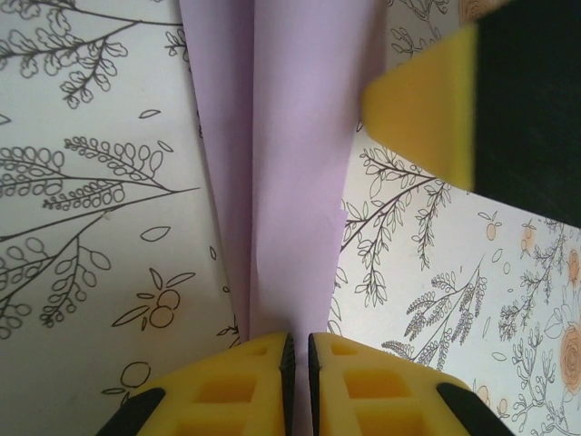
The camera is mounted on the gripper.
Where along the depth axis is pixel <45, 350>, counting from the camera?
2.6 inches
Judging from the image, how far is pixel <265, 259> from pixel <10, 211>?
2.2 inches
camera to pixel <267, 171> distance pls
3.8 inches
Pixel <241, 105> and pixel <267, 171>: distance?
0.7 inches
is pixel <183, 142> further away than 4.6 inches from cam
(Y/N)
N
